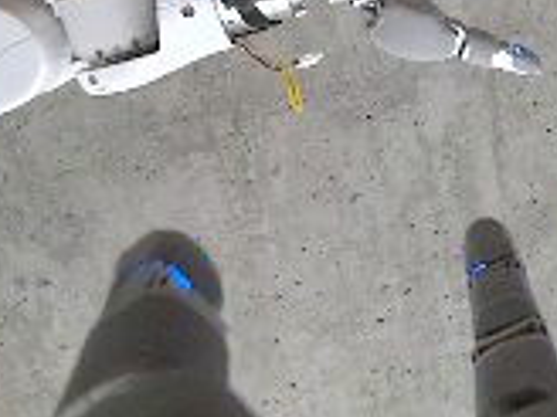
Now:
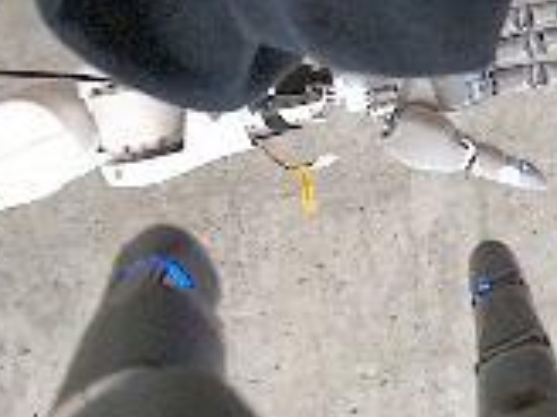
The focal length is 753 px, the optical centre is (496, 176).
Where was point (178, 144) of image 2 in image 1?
[153, 45]
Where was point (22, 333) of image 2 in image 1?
[39, 266]
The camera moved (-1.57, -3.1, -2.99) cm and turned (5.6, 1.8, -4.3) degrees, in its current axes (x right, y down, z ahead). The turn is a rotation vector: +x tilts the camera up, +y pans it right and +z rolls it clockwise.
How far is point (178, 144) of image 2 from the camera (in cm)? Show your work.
Match in image 1: (153, 45)
Lens distortion: small, but non-square pixels can throw off triangulation
Estimated depth: about 55.2 cm
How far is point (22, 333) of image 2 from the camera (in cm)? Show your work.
Match in image 1: (39, 266)
Lens distortion: small, but non-square pixels can throw off triangulation
Estimated depth: about 90.1 cm
